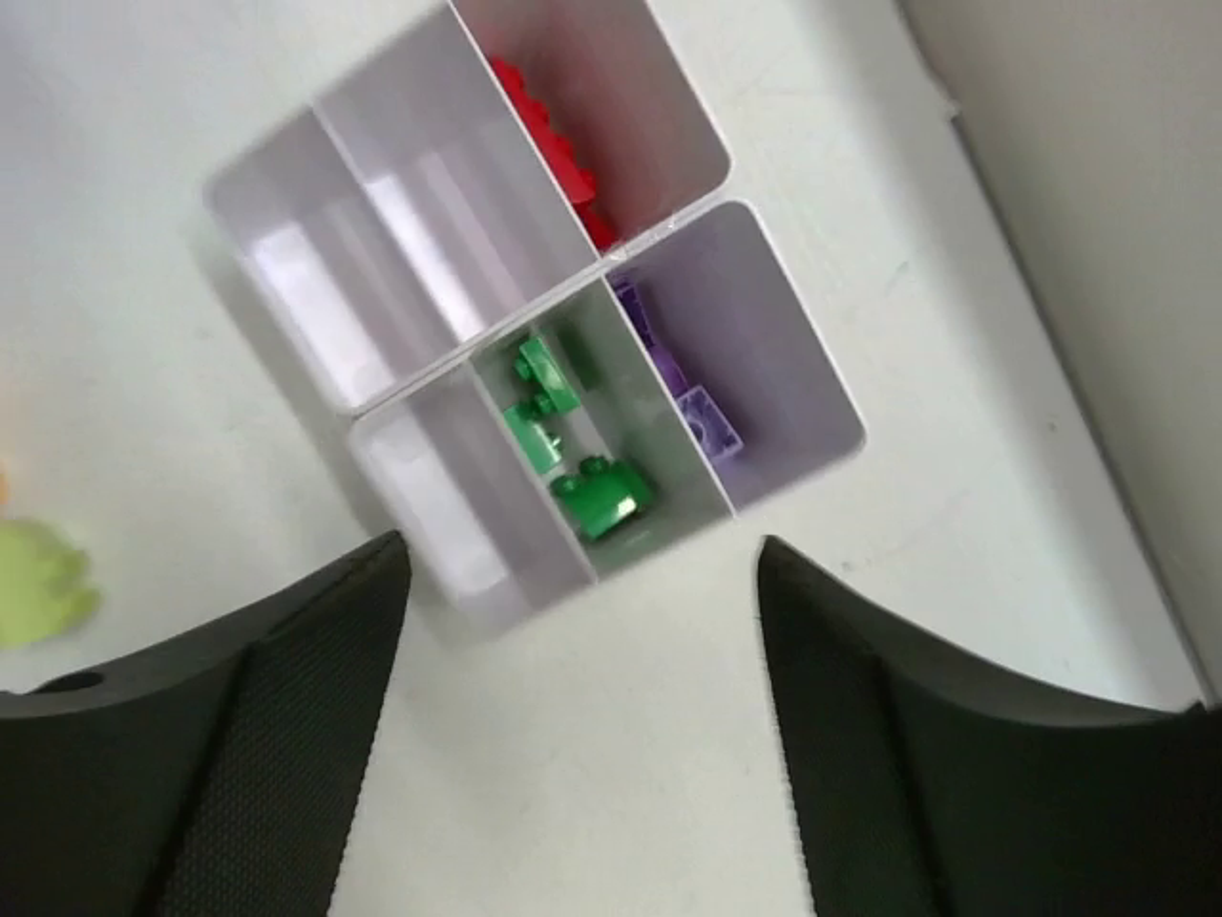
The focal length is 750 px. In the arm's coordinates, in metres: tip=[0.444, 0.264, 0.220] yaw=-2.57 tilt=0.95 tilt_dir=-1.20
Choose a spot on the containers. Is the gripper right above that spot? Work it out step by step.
Containers: pixel (411, 191)
Where the gripper would land: (478, 518)
Gap right in the image ≈ -0.033 m
Gap up in the image ≈ 0.146 m
Image right, in the arm's axes = (cos(yaw), sin(yaw)) = (cos(-2.57), sin(-2.57)) = (-0.841, -0.541)
Image up, in the arm's axes = (-sin(yaw), cos(yaw)) = (0.541, -0.841)
Move = gap right × image right + gap up × image up = -0.033 × (-0.841, -0.541) + 0.146 × (0.541, -0.841) = (0.107, -0.105) m
New position = tip + move = (0.444, 0.264) + (0.107, -0.105) = (0.551, 0.159) m
Distance to move = √(0.107² + (-0.105)²) = 0.150 m
Lined up (within 0.02 m)? 0.150 ≥ 0.02, so no
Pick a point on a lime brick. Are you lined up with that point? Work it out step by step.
Lime brick: pixel (35, 583)
Where the gripper would land: (478, 518)
Gap right in the image ≈ -0.166 m
Gap up in the image ≈ -0.024 m
Image right, in the arm's axes = (cos(yaw), sin(yaw)) = (cos(-2.57), sin(-2.57)) = (-0.841, -0.541)
Image up, in the arm's axes = (-sin(yaw), cos(yaw)) = (0.541, -0.841)
Move = gap right × image right + gap up × image up = -0.166 × (-0.841, -0.541) + (-0.024) × (0.541, -0.841) = (0.127, 0.110) m
New position = tip + move = (0.444, 0.264) + (0.127, 0.110) = (0.571, 0.374) m
Distance to move = √(0.127² + 0.110²) = 0.168 m
Lined up (within 0.02 m)? 0.168 ≥ 0.02, so no
